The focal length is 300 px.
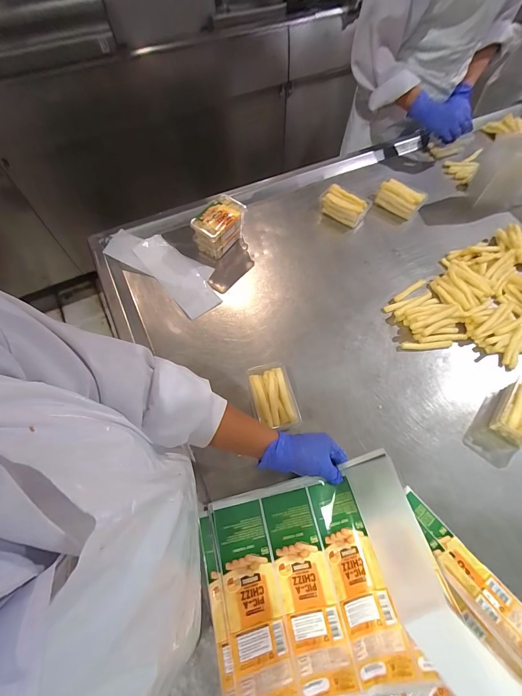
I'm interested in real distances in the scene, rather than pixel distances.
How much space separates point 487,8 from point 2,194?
4.835 feet

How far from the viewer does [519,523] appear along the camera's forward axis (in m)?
0.464

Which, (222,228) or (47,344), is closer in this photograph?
(47,344)

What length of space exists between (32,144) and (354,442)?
135.2cm

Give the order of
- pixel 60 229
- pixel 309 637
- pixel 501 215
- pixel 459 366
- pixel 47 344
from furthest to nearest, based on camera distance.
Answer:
pixel 60 229, pixel 501 215, pixel 459 366, pixel 309 637, pixel 47 344

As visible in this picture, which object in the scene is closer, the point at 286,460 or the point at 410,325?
the point at 286,460

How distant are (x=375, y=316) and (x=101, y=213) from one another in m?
1.227

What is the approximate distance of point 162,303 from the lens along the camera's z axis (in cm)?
67.1

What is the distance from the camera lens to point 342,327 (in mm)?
630

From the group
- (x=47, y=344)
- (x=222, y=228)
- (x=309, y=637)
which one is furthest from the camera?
(x=222, y=228)

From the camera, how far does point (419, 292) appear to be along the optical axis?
0.662 metres

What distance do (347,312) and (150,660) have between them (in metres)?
0.589

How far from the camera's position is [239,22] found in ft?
3.167

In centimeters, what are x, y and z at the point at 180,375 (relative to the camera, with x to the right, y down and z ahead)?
(-10.1, 3.4, 38.1)

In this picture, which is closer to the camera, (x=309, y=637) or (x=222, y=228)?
(x=309, y=637)

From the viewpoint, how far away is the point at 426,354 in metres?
0.596

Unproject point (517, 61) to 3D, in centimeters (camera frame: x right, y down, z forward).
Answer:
(96.9, -108.4, 114.9)

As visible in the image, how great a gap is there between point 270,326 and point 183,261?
0.859ft

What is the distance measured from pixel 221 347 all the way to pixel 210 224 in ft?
0.900

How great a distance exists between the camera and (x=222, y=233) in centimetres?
65.1

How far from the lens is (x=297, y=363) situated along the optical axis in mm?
592

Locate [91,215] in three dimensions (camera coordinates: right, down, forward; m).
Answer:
(-0.715, -0.560, 1.286)

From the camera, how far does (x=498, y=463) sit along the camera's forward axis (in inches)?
19.88
